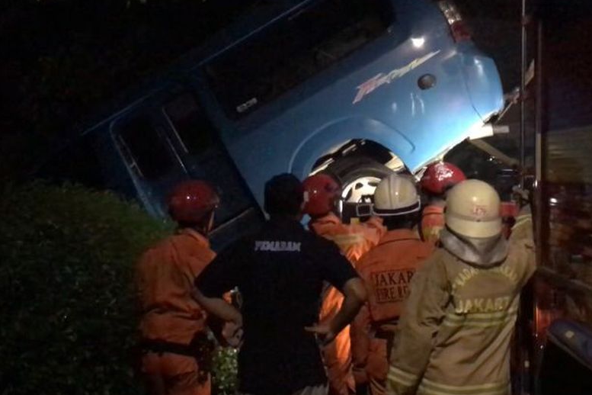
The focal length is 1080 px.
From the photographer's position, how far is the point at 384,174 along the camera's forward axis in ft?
35.7

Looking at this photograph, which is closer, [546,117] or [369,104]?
[546,117]

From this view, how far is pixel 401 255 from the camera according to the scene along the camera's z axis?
18.6 feet

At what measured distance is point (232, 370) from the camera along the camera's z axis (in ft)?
25.3

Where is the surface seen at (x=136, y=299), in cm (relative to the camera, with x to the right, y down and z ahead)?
(-84, 54, 571)

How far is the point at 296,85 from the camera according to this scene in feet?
36.4

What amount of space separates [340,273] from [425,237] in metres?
1.98

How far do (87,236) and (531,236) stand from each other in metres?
2.29

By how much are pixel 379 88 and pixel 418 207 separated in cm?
472

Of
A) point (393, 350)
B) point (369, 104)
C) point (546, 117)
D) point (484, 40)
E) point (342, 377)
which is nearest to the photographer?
point (393, 350)

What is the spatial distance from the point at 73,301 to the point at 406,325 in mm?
1686

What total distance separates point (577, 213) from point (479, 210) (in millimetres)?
616

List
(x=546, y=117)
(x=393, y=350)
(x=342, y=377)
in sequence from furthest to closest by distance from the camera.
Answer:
(x=342, y=377) → (x=546, y=117) → (x=393, y=350)

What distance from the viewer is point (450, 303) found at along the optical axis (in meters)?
4.39

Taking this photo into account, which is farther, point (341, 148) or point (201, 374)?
point (341, 148)

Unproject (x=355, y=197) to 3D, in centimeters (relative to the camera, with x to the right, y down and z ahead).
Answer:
(60, 0, 1085)

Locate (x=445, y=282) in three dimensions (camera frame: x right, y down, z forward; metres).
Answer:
(0.60, 0.34, 4.36)

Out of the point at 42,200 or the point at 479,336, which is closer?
the point at 479,336

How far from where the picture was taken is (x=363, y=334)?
20.6 feet

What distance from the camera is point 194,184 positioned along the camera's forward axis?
6.03 m

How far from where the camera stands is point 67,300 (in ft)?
16.8

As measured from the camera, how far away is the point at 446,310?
14.4 ft

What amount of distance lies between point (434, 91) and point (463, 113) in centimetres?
36
